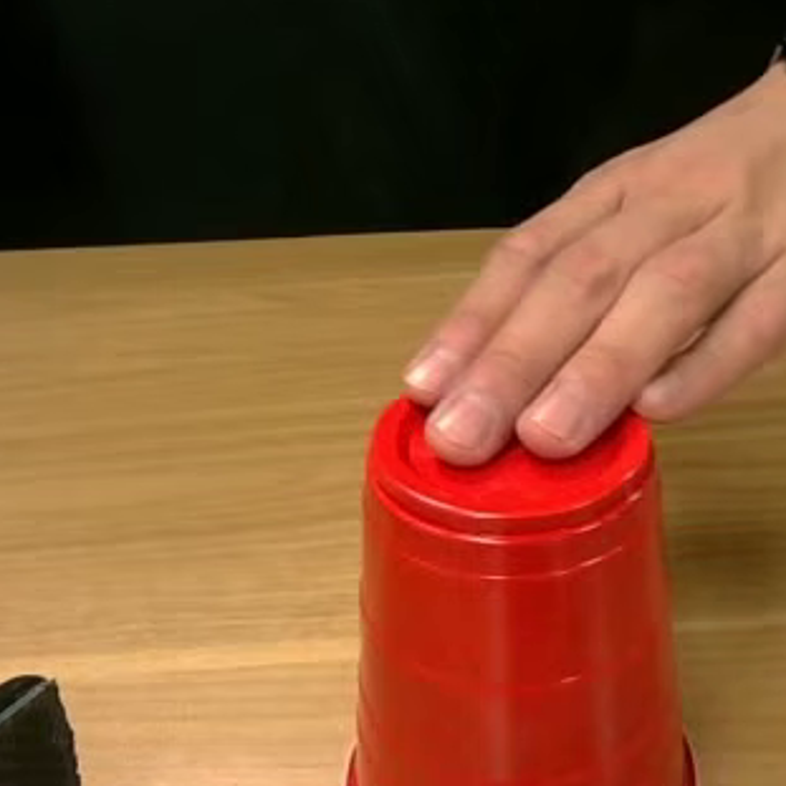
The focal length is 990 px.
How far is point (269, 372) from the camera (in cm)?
46.6
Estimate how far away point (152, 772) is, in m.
0.273
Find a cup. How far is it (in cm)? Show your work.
Position in the image: (524, 767)
Opposite edges: (359, 665), (677, 684)
Apparent span = sqrt((677 - 359)^2 + (684 - 665)^2) = 319 px
Real span ≈ 7.4 cm
Distance = focal length * real span / apparent span = 990 * 7.4 / 319 = 23.0 cm
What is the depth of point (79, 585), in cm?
34.0
